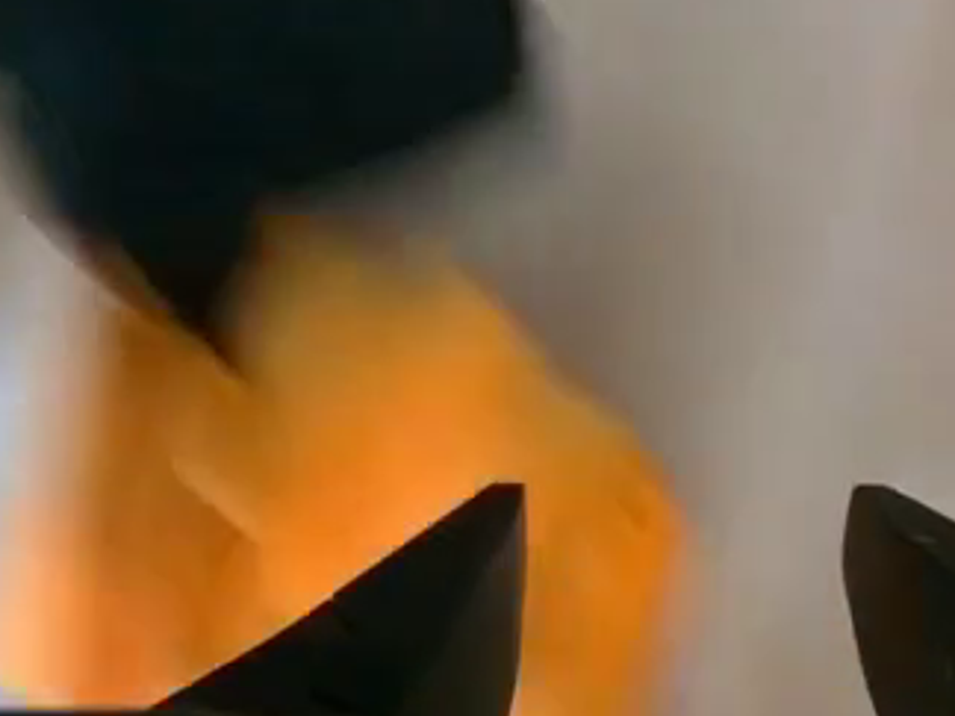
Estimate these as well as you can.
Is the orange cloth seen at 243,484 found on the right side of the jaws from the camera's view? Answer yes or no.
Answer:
No.
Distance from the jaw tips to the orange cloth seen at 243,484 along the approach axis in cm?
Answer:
~7.5 centimeters.
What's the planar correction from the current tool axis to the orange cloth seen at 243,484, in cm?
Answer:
8.2 centimeters to the left / 3.0 centimeters down.
